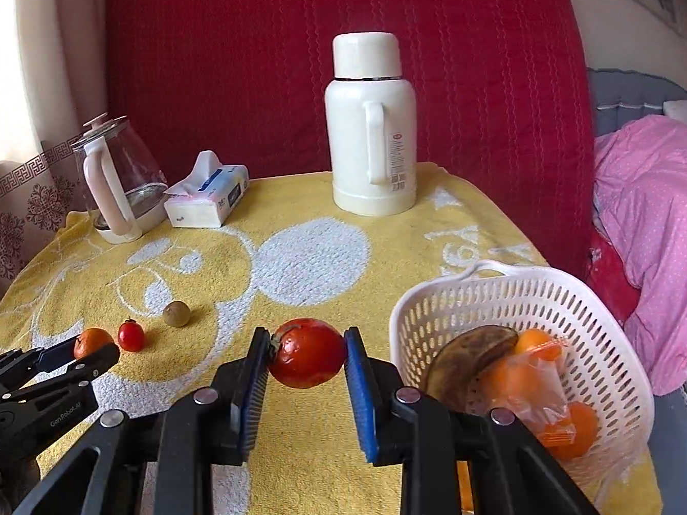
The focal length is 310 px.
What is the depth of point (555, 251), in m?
0.85
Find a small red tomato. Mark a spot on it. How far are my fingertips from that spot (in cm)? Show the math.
Where the fingertips would meet: pixel (306, 344), depth ≈ 12.9 cm
Small red tomato: pixel (311, 351), depth ≈ 10.5 cm
Ahead = object depth - fingertip depth = 10.5 - 12.9 = -2.4 cm
Right of the fingertips ≈ 0.2 cm
Down from the fingertips ≈ -0.5 cm
Distance = √(ahead² + right² + down²) = √((-2.4)² + 0.2² + (-0.5)²) = 2.5 cm
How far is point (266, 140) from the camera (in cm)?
90.4
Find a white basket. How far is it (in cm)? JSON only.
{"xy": [496, 300], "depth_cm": 20.1}
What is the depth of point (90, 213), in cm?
44.9
